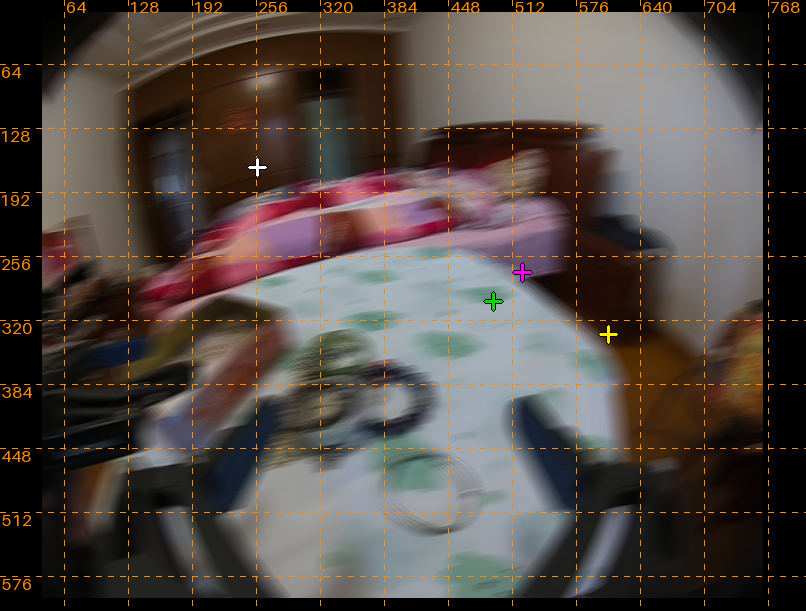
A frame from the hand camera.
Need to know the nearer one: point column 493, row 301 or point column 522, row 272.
point column 493, row 301
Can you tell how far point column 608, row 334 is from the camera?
~108.1 centimetres
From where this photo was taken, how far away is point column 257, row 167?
~253.8 centimetres
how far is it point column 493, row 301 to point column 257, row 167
~325.2 centimetres
